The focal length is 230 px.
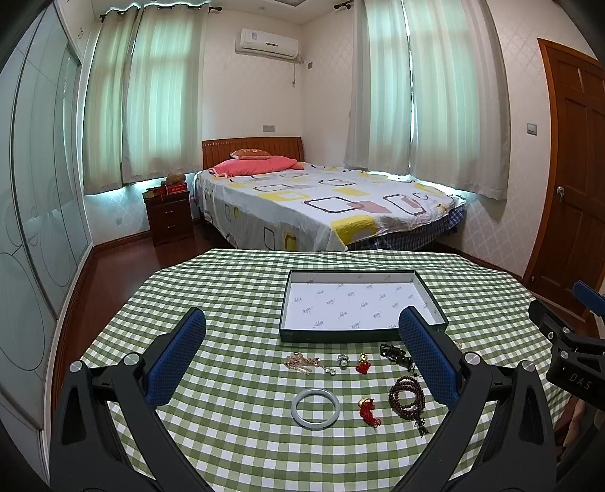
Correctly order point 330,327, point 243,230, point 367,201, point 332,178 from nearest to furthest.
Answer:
point 330,327
point 367,201
point 243,230
point 332,178

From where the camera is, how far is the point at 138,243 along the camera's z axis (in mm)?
2032

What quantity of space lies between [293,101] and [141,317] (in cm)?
314.5

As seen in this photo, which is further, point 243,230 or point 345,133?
point 345,133

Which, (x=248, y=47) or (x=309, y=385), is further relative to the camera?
(x=248, y=47)

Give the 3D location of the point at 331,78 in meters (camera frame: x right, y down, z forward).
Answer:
(0.351, -1.994, 2.270)

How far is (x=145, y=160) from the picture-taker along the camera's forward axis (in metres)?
1.833

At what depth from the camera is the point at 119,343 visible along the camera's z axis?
339mm

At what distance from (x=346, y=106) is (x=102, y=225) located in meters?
2.989

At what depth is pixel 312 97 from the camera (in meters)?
2.620

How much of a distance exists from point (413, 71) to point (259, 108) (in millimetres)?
1870

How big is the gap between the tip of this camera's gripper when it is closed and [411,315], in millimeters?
61

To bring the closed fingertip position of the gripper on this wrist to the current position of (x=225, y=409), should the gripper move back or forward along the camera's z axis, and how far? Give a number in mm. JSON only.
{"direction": "forward", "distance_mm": 133}

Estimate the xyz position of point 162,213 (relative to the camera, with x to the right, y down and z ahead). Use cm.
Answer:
(-132.7, -28.9, 190.3)

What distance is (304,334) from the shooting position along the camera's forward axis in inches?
15.19

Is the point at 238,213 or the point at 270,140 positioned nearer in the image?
the point at 238,213

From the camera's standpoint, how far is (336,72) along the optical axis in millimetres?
2189

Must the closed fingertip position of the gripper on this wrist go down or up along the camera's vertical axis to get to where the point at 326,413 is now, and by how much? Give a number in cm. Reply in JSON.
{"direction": "down", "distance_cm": 20.5}

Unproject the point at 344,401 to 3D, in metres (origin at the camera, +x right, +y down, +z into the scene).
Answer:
(0.062, 0.232, 0.283)

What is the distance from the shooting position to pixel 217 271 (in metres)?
0.631

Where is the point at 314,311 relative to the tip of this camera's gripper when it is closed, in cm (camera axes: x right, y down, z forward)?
(2.6, 10.8, 35.0)

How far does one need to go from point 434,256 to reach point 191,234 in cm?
214.4

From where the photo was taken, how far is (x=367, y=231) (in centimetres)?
86.7

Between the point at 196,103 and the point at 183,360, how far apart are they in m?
2.603

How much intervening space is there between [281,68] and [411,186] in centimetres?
234.5

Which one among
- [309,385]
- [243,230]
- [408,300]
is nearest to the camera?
[309,385]

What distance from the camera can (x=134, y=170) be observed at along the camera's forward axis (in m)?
1.768
